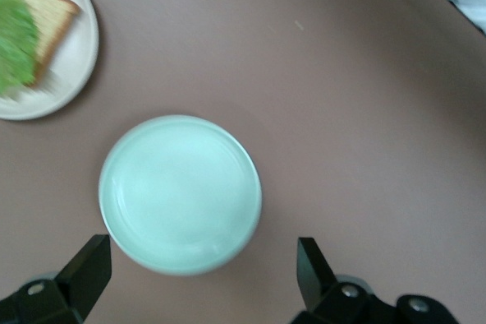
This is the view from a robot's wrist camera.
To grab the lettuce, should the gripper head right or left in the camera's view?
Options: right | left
left

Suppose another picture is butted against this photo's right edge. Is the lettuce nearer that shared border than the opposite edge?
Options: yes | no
no

